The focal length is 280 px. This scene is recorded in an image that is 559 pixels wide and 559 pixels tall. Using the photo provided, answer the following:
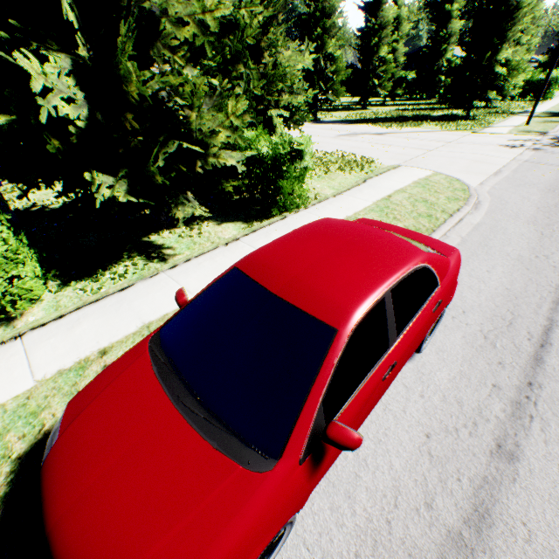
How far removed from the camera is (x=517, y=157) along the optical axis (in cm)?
1188

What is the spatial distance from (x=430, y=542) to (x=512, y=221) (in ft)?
24.9

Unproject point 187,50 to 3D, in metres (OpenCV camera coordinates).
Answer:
(-1.73, -4.29, 5.23)

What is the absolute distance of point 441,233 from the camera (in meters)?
6.35

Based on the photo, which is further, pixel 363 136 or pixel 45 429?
pixel 363 136

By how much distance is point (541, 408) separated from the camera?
10.2 ft

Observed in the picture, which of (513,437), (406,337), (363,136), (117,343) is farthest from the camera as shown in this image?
(363,136)

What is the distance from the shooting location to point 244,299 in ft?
8.13

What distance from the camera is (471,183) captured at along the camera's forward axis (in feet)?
30.6

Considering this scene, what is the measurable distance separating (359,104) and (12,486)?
37.6 meters

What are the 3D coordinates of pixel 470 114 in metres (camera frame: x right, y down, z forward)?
(16.54, -14.27, 24.22)

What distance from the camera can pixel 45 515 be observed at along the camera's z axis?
1774 mm

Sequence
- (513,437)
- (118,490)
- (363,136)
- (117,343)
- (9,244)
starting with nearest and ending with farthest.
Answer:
1. (118,490)
2. (513,437)
3. (117,343)
4. (9,244)
5. (363,136)

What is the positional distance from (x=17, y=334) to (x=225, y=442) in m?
4.13

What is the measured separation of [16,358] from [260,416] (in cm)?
385

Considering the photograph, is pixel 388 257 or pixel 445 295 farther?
pixel 445 295

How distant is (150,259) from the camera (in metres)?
5.89

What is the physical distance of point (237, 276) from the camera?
106 inches

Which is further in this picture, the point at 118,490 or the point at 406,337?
the point at 406,337

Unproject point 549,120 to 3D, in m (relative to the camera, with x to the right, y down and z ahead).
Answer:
(19.30, -11.38, 19.95)

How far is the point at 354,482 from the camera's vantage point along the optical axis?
2.60 meters

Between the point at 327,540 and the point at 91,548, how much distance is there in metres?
1.73

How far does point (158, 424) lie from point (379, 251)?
2.43m
